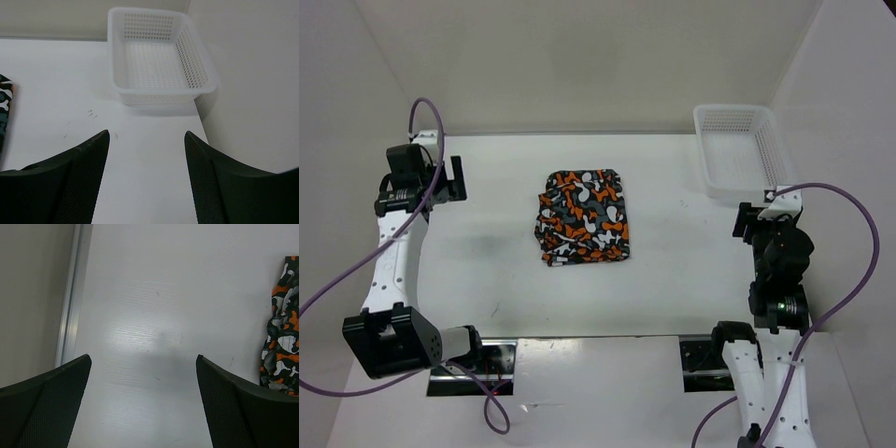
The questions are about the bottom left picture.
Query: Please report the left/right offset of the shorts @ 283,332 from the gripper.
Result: Right: 23.6 cm.
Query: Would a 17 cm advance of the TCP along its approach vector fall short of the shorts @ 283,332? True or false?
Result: False.
